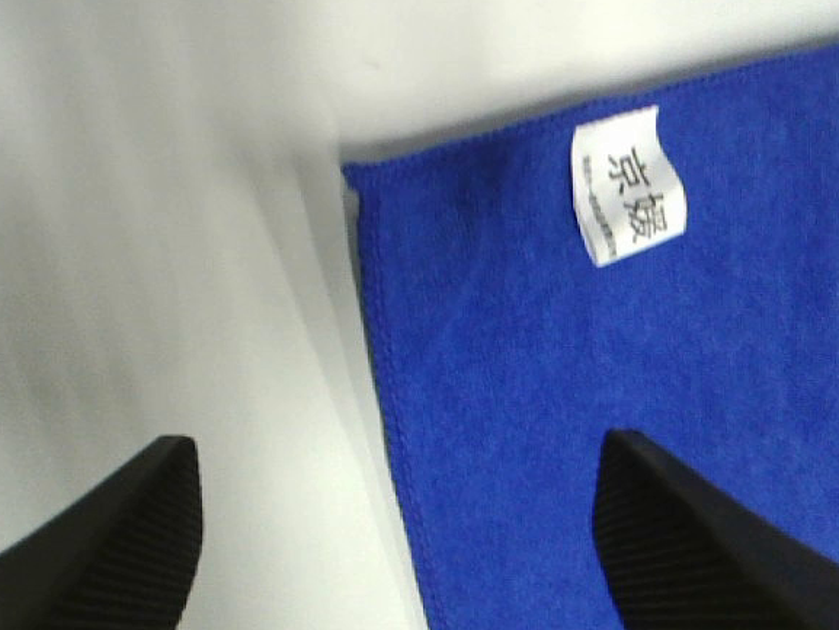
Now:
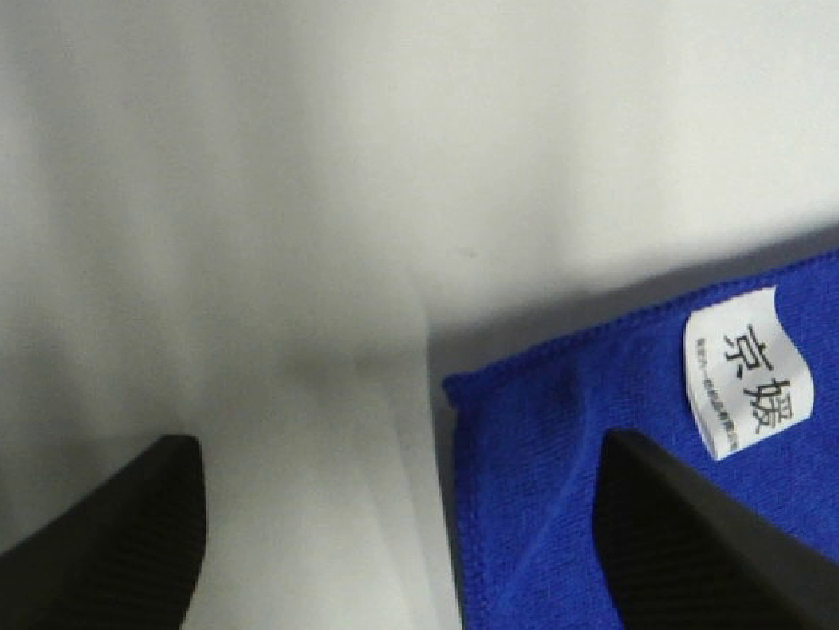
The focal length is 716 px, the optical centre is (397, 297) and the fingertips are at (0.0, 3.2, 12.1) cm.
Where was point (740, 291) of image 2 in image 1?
[621, 110]
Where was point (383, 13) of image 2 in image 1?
out of view
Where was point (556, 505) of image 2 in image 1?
[457, 306]
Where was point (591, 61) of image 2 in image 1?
out of view
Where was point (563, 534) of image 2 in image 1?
[465, 335]
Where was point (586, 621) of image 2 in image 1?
[491, 417]
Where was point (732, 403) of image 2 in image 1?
[613, 216]
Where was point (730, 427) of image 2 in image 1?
[610, 235]
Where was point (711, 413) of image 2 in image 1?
[594, 225]
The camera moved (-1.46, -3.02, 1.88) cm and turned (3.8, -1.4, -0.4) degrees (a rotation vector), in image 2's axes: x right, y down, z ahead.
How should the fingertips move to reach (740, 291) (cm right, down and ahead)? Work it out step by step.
Match in image 1: (621, 110)
Lens distortion: small
Without the rotation = (621, 110) rotated by (-3.8, 1.4, 0.4) degrees = (638, 160)
Disparity in y = 160 - 291 = -131 px
Pixels from centre = 160 - 297 = -137 px
Depth = (focal length * move down - pixels from centre * move ahead) / disparity = (716 * (-3.02) - (-137) * 1.88) / (-131) = (-2162.32 - (-257.56)) / (-131) = -1904.76 / (-131) = 14.5 cm
Right of the camera = (x - centre x) * depth / focal length = (740 - 397) * 14.5 / 716 = 6.9 cm
Down from the camera = (y - centre y) * depth / focal length = (291 - 297) * 14.5 / 716 = -0.1 cm
From the fingertips = (right, down, depth) - fingertips = (6.9, -0.1, 14.5) - (0.0, 3.2, 12.1) = (6.9, -3.3, 2.4) cm
Between the fingers? no
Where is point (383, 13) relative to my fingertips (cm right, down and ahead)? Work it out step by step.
Match in image 1: out of view, so can't triangulate
Estimated depth ≈ 11.8 cm
Right of the camera = (x - centre x) * depth / focal length = (383 - 397) * 11.8 / 716 = -0.2 cm
Down from the camera = (y - centre y) * depth / focal length = (13 - 297) * 11.8 / 716 = -4.7 cm
From the fingertips = (right, down, depth) - fingertips = (-0.2, -4.7, 11.8) - (0.0, 3.2, 12.1) = (-0.2, -7.9, -0.3) cm
Between the fingers? no
